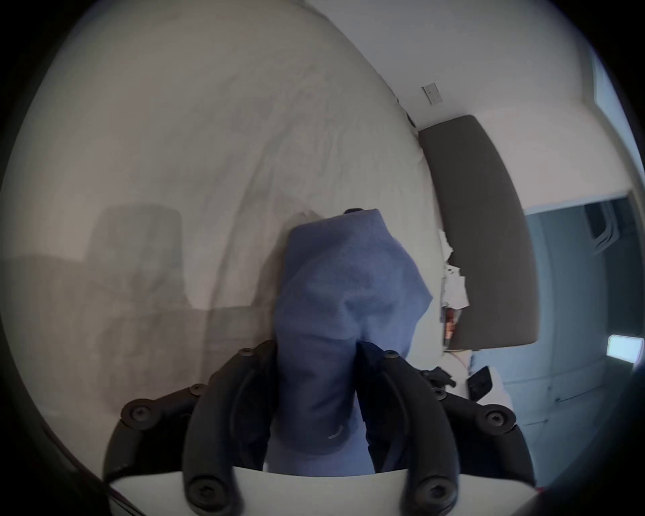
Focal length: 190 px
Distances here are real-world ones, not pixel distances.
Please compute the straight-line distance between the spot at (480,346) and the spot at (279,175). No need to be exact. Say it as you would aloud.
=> One hundred three centimetres
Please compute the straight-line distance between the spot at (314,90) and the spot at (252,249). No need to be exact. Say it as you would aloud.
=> Twenty-one centimetres
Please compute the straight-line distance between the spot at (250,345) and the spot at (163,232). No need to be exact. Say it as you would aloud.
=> Seven centimetres
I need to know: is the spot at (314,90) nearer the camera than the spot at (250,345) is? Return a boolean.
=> False
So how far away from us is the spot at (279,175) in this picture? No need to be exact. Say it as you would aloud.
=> Twelve centimetres
